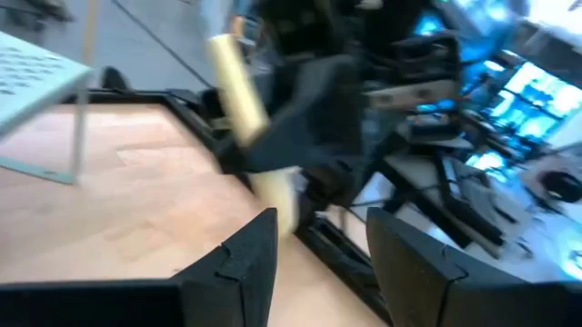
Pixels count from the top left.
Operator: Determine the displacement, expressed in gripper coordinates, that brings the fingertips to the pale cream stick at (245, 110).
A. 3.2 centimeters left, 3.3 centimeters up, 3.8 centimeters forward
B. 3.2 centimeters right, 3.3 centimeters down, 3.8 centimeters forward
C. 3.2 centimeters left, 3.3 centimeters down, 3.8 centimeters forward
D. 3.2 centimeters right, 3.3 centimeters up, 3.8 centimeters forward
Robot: A
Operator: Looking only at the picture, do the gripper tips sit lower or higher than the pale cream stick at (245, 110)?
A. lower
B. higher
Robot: A
